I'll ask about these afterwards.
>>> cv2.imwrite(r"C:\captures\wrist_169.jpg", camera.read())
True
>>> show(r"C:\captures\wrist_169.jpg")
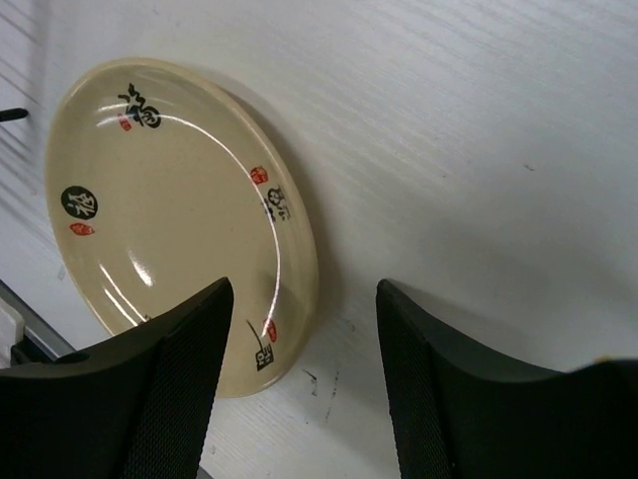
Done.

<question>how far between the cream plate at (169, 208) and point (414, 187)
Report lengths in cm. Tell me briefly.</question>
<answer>They're about 11.3 centimeters apart.</answer>
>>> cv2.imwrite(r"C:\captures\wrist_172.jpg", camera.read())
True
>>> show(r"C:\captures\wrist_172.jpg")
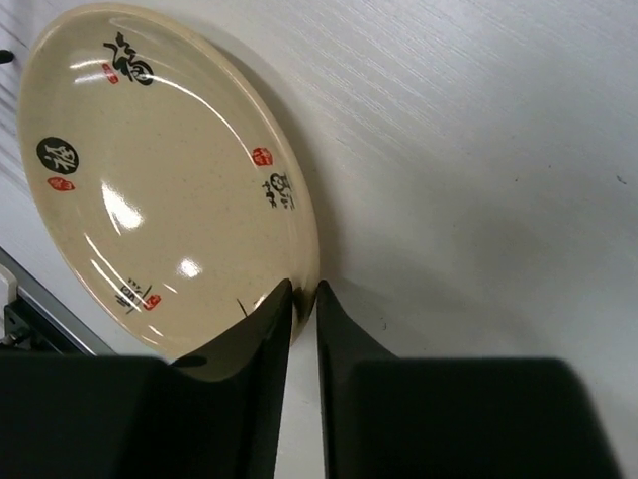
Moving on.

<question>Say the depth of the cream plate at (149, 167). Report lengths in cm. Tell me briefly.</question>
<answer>Its depth is about 16.5 centimeters.</answer>
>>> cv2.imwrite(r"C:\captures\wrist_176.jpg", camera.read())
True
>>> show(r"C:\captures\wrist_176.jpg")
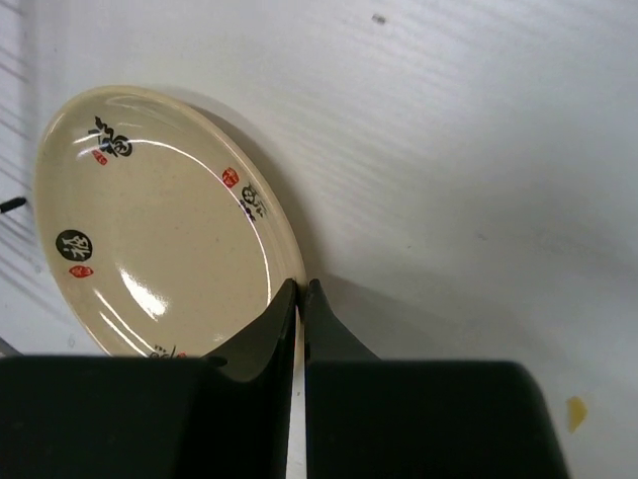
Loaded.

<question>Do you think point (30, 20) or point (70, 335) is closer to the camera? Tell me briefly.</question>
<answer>That would be point (30, 20).</answer>
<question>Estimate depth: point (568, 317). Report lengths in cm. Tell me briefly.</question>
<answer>It's 12.6 centimeters away.</answer>
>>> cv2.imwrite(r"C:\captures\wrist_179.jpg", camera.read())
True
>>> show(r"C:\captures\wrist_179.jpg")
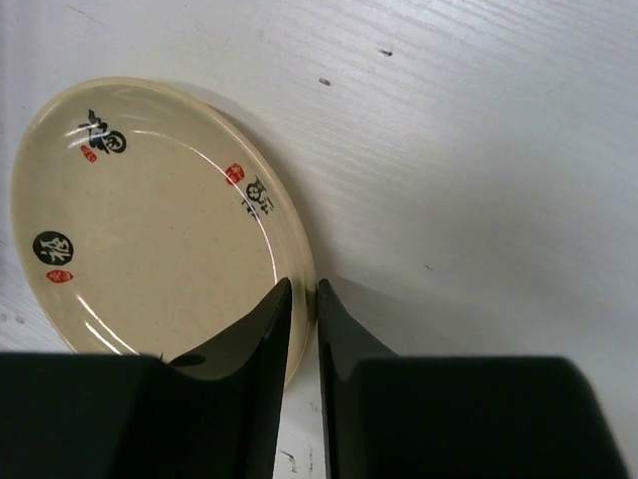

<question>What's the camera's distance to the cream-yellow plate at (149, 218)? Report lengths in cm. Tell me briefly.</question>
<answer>Close to 17.2 centimeters.</answer>
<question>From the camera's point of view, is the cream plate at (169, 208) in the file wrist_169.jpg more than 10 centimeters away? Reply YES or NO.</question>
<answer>YES</answer>
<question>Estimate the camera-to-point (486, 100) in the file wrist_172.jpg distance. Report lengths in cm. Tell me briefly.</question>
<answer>10.7 centimeters from the camera.</answer>
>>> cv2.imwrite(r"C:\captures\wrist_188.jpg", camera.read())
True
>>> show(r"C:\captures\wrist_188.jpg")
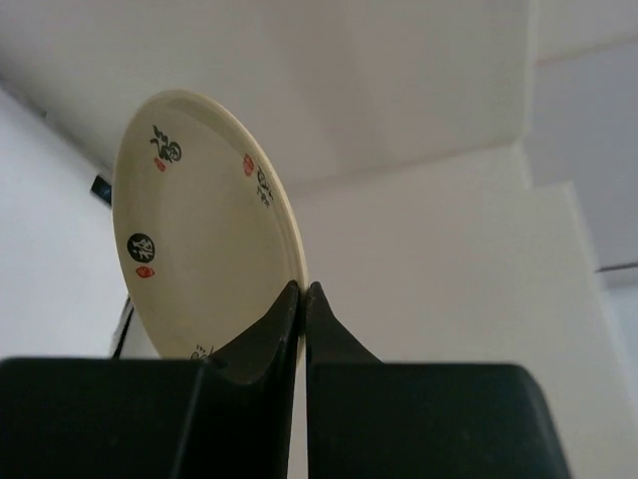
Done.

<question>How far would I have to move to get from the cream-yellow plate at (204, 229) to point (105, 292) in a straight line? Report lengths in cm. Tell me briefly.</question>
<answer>Roughly 41.4 centimeters in a straight line.</answer>
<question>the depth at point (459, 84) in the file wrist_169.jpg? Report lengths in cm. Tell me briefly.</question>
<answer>11.8 centimeters, roughly.</answer>
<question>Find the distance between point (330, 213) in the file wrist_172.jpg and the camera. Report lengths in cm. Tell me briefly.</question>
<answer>14.4 centimeters from the camera.</answer>
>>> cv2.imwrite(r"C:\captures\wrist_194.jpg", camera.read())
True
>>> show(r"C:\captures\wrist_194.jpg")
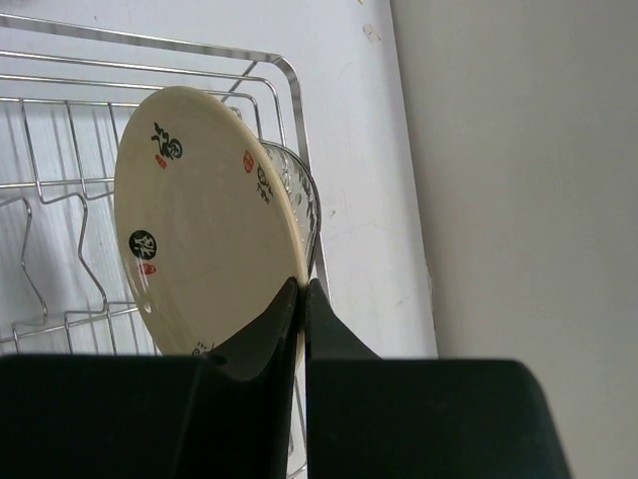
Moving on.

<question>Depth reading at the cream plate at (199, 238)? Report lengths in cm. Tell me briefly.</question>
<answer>Around 20.0 centimeters.</answer>
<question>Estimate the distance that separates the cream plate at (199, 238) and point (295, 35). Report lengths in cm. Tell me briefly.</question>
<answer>It comes to 36.7 centimeters.</answer>
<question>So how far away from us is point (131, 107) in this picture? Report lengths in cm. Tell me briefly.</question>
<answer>It's about 36.0 centimeters away.</answer>
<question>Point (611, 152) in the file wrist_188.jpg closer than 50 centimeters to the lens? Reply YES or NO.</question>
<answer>NO</answer>
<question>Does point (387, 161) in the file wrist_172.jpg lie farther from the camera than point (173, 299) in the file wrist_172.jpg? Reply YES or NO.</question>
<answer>NO</answer>
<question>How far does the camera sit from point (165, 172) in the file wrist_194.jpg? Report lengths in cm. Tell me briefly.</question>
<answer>I'd estimate 20.1 centimeters.</answer>
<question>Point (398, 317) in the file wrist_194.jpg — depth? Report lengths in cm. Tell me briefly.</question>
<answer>Estimated at 56.6 centimeters.</answer>
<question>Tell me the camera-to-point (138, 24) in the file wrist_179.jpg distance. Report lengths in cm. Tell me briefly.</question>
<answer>I'd estimate 15.2 centimeters.</answer>
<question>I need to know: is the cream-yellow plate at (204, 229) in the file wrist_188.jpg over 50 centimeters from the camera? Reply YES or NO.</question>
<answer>NO</answer>
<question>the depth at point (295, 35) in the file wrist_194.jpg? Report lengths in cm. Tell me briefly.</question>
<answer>Roughly 47.4 centimeters from the viewpoint.</answer>
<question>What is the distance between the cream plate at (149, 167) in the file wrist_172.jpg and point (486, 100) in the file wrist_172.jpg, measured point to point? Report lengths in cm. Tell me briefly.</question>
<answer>They're about 13.0 centimeters apart.</answer>
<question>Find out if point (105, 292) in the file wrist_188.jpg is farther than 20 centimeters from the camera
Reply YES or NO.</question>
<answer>YES</answer>
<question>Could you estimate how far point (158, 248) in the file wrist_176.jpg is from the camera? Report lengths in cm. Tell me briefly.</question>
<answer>The camera is 18.7 centimeters from point (158, 248) in the file wrist_176.jpg.</answer>
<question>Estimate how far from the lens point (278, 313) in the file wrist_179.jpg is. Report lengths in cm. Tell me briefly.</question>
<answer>Estimated at 10.8 centimeters.</answer>
